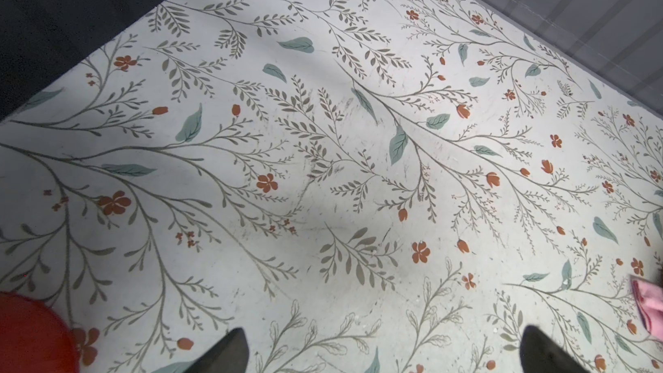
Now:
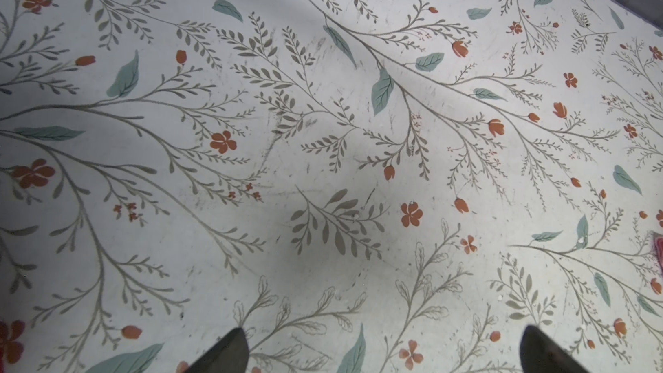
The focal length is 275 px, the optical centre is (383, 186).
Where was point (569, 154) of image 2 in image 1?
[555, 205]
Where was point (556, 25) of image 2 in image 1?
[543, 93]
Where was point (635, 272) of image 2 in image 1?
[612, 314]
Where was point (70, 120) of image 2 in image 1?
[145, 160]
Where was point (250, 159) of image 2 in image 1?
[288, 198]
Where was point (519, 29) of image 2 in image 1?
[512, 96]
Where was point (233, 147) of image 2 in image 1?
[275, 187]
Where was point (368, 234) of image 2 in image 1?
[384, 268]
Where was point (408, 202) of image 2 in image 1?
[418, 241]
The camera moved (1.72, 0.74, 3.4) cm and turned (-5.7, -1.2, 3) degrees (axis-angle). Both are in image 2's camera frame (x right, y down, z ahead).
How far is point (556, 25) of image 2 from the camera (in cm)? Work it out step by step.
Same point in image 1: (543, 93)
Lens distortion: small, but non-square pixels can throw off triangulation
Depth by eye ~ 28.4 cm
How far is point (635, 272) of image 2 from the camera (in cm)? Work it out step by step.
Same point in image 1: (612, 314)
Lens distortion: small, but non-square pixels can throw off triangulation
Depth by eye ~ 21.8 cm
